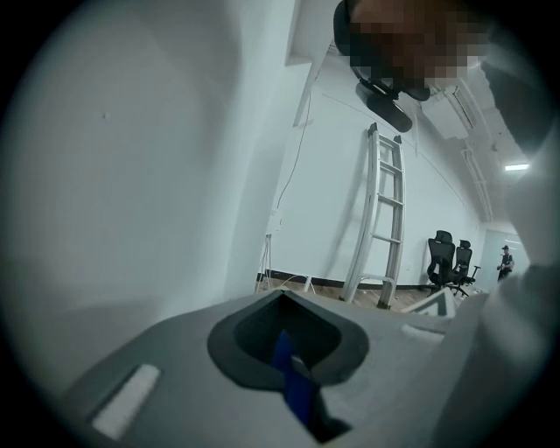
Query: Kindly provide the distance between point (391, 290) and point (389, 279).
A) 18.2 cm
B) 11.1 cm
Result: B)
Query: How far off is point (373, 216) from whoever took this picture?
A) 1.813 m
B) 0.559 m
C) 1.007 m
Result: C)
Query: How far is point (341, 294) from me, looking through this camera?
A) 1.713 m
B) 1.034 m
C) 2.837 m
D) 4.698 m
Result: B)
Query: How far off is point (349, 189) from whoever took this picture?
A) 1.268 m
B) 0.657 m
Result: A)
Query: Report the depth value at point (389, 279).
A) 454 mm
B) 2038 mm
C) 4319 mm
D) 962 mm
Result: D)
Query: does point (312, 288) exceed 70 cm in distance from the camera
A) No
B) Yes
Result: B)
